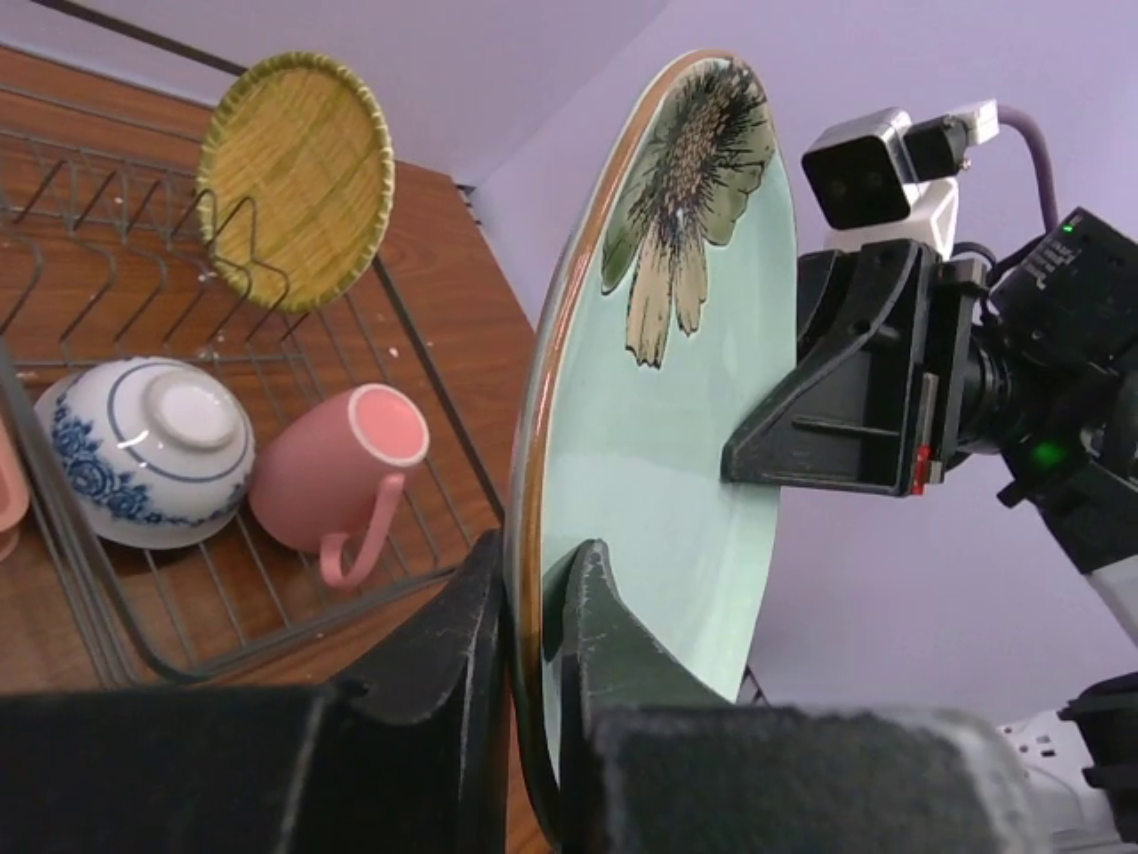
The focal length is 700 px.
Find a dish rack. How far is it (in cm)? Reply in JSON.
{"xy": [128, 244], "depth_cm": 49.3}
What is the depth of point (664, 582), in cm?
20.4
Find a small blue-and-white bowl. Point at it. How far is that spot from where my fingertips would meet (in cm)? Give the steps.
Where the fingertips would meet: pixel (542, 547), depth ≈ 14.8 cm
Small blue-and-white bowl: pixel (152, 440), depth ≈ 35.6 cm
Ahead = object depth - fingertip depth = 35.6 - 14.8 = 20.8 cm
Right of the fingertips ≈ -21.4 cm
Down from the fingertips ≈ -2.0 cm
Total distance = √(ahead² + right² + down²) = √(20.8² + (-21.4)² + (-2.0)²) = 29.9 cm
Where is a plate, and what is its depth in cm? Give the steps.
Pixel: (297, 141)
Edges: (296, 52), (296, 310)
Apparent size = 310 - 52 = 258 px
True size ≈ 17.5 cm
Depth = focal length · true size / apparent size = 700 · 17.5 / 258 = 47.5 cm
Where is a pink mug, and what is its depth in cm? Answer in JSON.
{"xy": [326, 488], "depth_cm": 41.5}
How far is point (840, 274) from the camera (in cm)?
29.3
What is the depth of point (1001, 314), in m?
0.311
